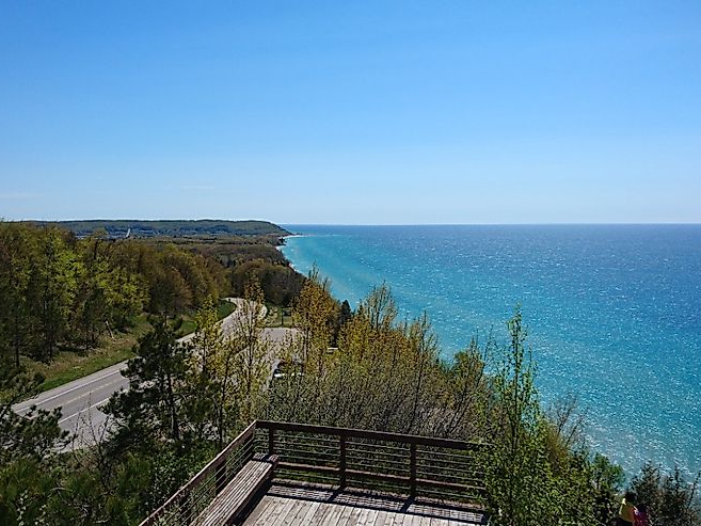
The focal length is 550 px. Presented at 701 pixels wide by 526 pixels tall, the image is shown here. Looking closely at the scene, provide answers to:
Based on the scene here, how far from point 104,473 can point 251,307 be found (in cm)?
840

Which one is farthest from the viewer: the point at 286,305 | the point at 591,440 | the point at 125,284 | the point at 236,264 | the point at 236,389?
the point at 236,264

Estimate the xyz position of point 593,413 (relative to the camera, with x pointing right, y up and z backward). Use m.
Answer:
(12.50, -7.77, -28.92)

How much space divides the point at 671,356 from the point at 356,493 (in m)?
41.5

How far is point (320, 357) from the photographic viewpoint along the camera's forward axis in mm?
16942

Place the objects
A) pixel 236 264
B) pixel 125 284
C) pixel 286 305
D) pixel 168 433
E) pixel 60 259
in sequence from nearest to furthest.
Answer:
pixel 168 433, pixel 60 259, pixel 125 284, pixel 286 305, pixel 236 264

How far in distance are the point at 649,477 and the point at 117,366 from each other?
87.1ft

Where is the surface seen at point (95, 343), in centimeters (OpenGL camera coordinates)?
(-1650, -519, -3466)

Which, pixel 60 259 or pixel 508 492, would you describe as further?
pixel 60 259

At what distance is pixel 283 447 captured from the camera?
11808mm

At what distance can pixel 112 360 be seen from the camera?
32420 mm

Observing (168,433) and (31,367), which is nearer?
(168,433)

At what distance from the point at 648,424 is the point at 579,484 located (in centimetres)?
2510

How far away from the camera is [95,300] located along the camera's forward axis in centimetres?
3390

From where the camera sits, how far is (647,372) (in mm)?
37679

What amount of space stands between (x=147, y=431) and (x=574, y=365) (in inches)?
1319

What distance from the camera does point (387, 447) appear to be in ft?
30.5

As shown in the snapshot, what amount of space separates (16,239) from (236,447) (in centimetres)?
2839

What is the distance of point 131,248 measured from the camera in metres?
43.9

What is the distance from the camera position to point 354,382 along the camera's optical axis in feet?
41.1

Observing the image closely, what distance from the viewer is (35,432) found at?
34.2 feet

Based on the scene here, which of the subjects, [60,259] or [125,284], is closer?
[60,259]

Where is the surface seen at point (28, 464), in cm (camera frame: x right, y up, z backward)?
(-451, -282, -746)
